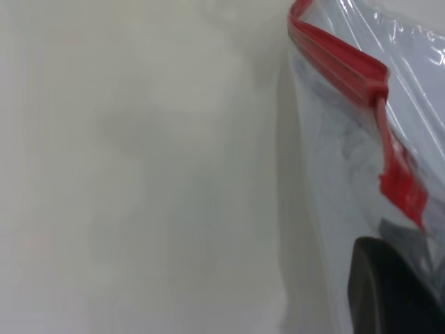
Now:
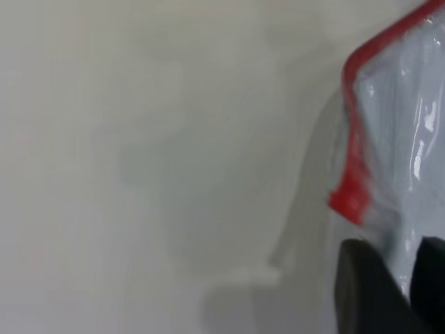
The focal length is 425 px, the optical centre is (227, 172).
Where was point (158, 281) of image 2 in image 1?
out of view
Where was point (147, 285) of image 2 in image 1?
out of view
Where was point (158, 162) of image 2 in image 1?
[78, 267]
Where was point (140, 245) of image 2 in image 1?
out of view
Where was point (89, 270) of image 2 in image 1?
out of view
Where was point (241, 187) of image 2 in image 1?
[168, 279]
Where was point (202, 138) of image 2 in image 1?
[123, 234]
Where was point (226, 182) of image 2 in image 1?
[152, 276]
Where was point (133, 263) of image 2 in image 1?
out of view
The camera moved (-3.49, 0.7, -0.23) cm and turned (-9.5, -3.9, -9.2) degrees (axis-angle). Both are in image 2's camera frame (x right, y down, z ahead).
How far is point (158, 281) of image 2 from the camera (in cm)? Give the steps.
Match in image 1: out of view, so can't triangulate
Depth ≈ 27.2 cm
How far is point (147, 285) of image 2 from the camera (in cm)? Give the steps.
Match in image 1: out of view, so can't triangulate
Depth ≈ 27.2 cm
